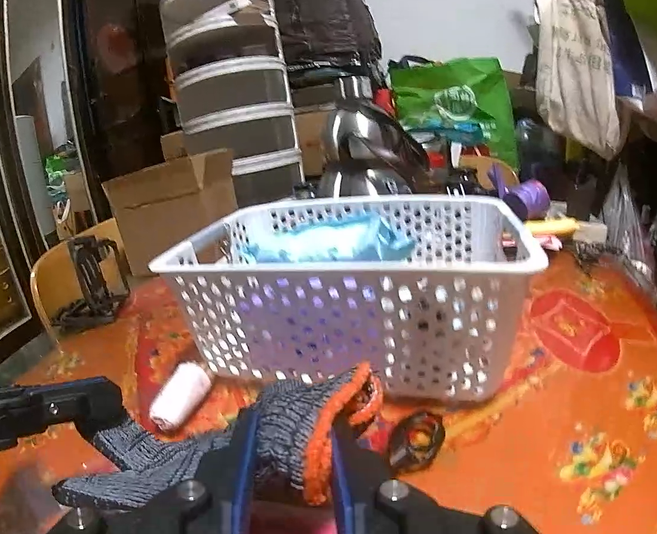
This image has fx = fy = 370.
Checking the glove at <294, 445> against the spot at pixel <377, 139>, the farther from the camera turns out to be the spot at pixel <377, 139>.
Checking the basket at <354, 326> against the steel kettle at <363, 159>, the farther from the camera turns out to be the steel kettle.
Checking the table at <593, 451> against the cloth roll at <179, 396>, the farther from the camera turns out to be the cloth roll.
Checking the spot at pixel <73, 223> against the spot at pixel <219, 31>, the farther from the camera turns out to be the spot at pixel <73, 223>.
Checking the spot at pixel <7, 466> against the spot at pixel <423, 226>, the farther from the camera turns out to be the spot at pixel <423, 226>.
